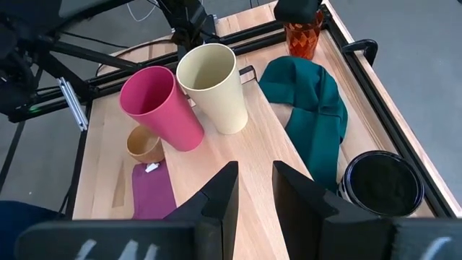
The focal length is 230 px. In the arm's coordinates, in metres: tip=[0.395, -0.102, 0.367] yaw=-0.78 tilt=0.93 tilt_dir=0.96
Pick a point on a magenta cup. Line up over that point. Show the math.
Magenta cup: pixel (159, 108)
Where the gripper would land: (287, 246)
Offset right in the image ≈ -0.124 m
Offset up in the image ≈ 0.124 m
Image right, in the arm's axes = (cos(yaw), sin(yaw)) = (cos(-0.78), sin(-0.78)) = (0.711, -0.703)
Image up, in the arm's axes = (-sin(yaw), cos(yaw)) = (0.703, 0.711)
Move = offset right × image right + offset up × image up = -0.124 × (0.711, -0.703) + 0.124 × (0.703, 0.711) = (-0.001, 0.175) m
Target = tip + move = (0.395, -0.102) + (-0.001, 0.175) = (0.394, 0.073) m
Distance to move = √((-0.001)² + 0.175²) = 0.175 m
Already lined up (within 0.02 m)? 0.175 ≥ 0.02, so no
